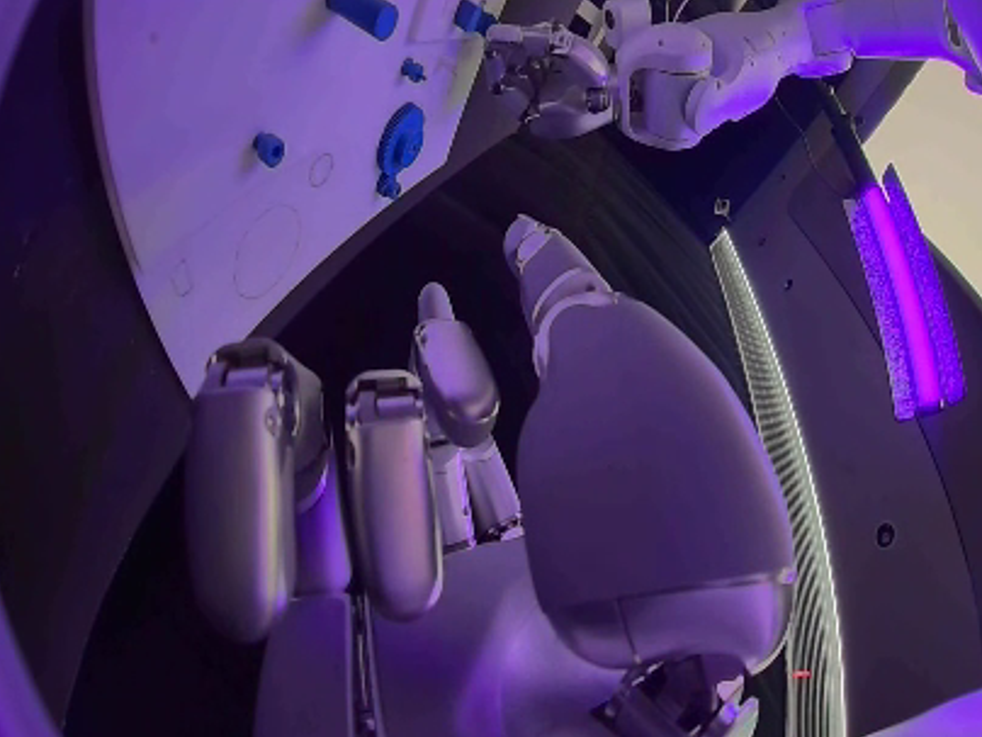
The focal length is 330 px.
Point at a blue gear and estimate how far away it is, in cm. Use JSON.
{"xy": [404, 134], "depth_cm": 26.8}
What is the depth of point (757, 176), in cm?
269.0
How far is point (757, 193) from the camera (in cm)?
272.6
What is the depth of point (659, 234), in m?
2.206
